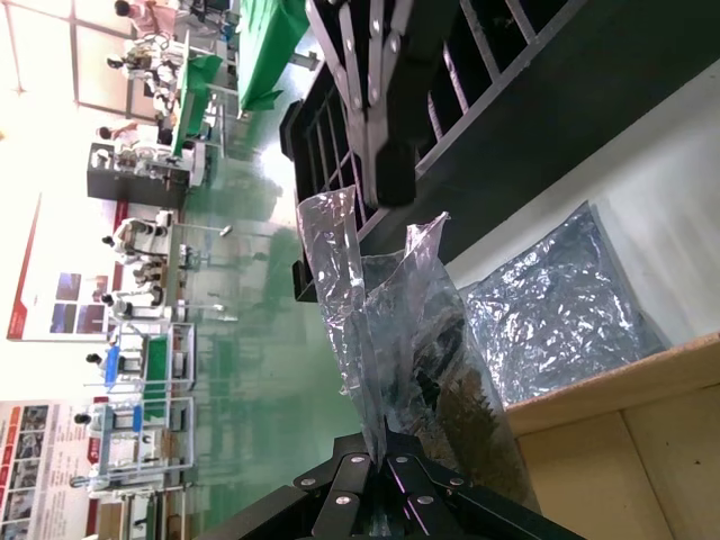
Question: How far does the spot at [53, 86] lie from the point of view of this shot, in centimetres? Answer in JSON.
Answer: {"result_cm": 684.2}

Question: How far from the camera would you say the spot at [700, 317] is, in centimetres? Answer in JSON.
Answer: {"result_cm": 33.1}

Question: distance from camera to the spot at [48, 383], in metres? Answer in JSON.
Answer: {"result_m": 6.548}

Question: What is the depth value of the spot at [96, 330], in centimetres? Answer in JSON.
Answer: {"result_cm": 702.5}

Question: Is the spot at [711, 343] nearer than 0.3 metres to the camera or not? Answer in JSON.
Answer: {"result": true}

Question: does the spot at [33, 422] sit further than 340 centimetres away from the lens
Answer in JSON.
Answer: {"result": true}

